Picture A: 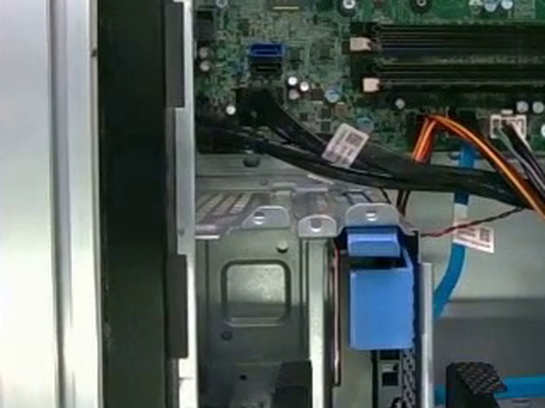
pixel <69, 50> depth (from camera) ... 375 mm
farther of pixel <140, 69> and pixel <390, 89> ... pixel <390, 89>
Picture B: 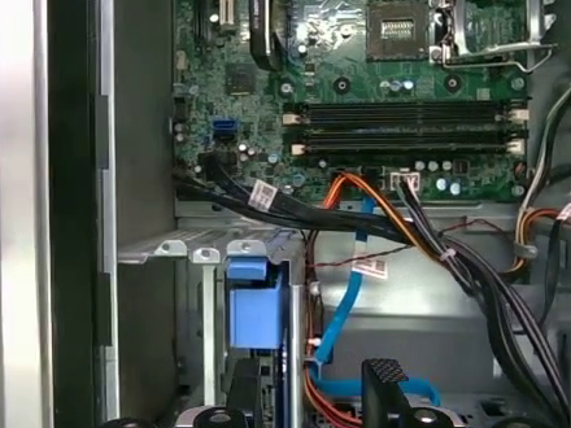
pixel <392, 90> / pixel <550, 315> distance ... 172 mm
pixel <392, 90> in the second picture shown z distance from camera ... 352 mm
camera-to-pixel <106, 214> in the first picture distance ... 206 mm
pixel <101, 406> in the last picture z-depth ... 226 mm
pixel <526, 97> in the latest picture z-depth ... 341 mm
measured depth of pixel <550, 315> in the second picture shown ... 295 mm
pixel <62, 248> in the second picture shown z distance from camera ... 218 mm
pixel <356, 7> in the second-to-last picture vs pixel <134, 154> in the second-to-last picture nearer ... pixel <134, 154> in the second-to-last picture
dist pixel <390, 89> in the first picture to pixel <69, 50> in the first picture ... 176 mm
